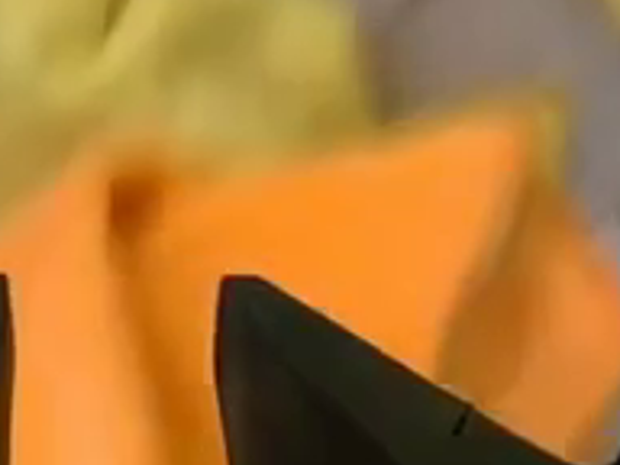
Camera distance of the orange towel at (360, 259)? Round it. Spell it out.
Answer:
twenty-one centimetres
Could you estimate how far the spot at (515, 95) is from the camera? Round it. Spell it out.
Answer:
twenty-six centimetres
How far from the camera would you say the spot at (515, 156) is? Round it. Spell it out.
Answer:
twenty-one centimetres
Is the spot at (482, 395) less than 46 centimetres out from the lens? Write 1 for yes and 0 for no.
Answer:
1
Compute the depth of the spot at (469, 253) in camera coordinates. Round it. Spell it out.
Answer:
twenty-one centimetres
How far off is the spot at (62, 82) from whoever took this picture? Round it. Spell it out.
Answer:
twenty centimetres
